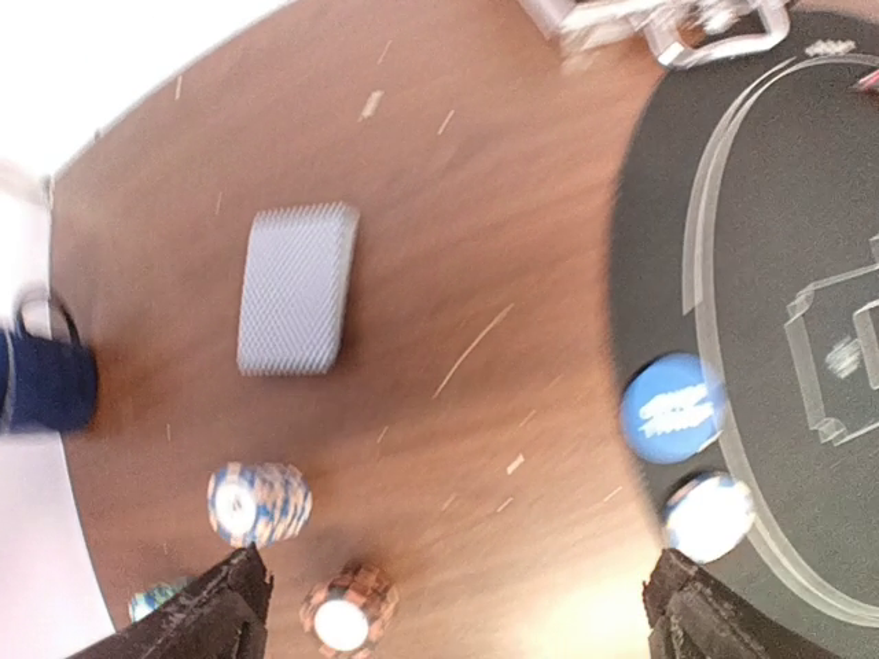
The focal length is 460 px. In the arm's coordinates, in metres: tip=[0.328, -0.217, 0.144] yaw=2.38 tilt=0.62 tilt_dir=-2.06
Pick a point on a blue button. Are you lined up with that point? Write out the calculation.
Blue button: pixel (676, 398)
Spot straight below the gripper: (507, 493)
Gap right in the image ≈ 0.085 m
Gap up in the image ≈ 0.045 m
Image right, in the arm's axes = (cos(yaw), sin(yaw)) = (cos(2.38), sin(2.38)) = (-0.724, 0.690)
Image up, in the arm's axes = (-sin(yaw), cos(yaw)) = (-0.690, -0.724)
Move = gap right · image right + gap up · image up = 0.085 · (-0.724, 0.690) + 0.045 · (-0.690, -0.724) = (-0.093, 0.026) m
Goal = tip + move = (0.328, -0.217) + (-0.093, 0.026) = (0.235, -0.191) m
Distance to move = √((-0.093)² + 0.026²) = 0.097 m
Lined up (within 0.02 m)? 0.097 ≥ 0.02, so no
